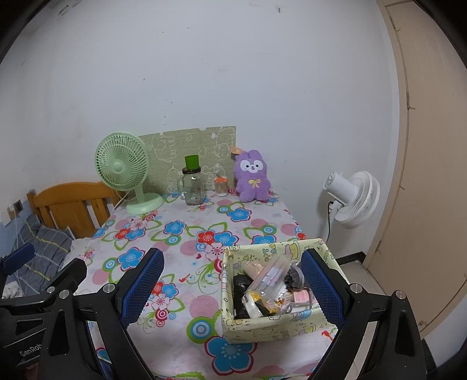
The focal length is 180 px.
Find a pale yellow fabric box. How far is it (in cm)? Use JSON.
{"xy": [274, 327], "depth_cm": 19.3}
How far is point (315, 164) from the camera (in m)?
0.81
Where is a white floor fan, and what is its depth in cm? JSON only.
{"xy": [355, 194], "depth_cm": 66.8}
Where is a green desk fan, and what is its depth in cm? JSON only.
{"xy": [122, 156], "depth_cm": 49.6}
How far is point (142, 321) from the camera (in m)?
0.26
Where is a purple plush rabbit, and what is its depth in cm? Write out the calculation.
Position in the image: (250, 168)
Opposite edges: (236, 178), (266, 174)
Apparent size = √((266 - 236)² + (178 - 174)²) = 30 px
Actual size ≈ 11.8 cm
Depth = focal length · actual size / apparent size = 180 · 11.8 / 30 = 70.8 cm
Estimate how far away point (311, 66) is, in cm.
59.8
